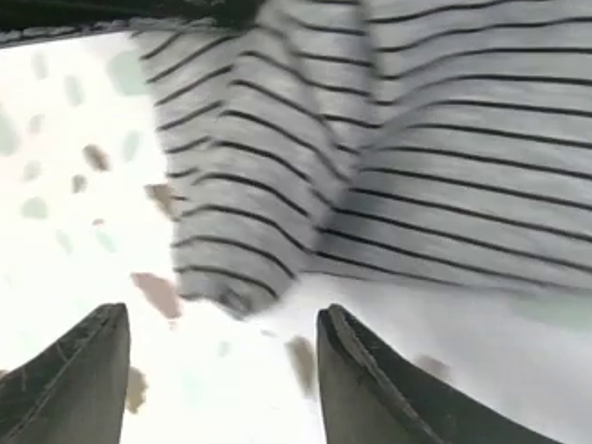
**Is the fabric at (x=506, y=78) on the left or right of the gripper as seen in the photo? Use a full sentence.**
To grasp the fabric at (x=506, y=78), the jaws have to slide right.

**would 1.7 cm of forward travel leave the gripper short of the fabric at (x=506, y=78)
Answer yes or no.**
Yes

